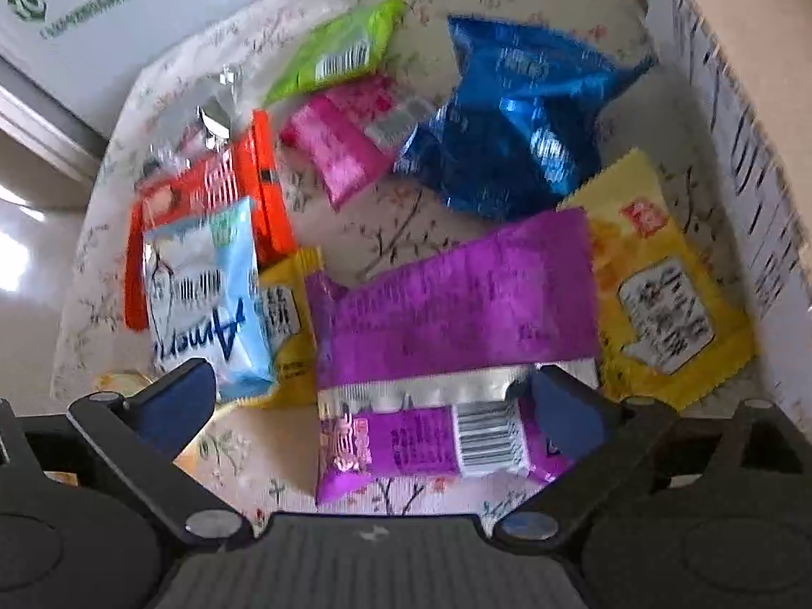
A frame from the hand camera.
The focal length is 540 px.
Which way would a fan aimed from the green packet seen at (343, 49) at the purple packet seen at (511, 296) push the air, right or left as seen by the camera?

Right

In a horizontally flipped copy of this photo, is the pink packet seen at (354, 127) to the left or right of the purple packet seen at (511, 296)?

Right

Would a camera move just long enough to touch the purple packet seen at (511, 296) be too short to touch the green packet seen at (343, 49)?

Yes

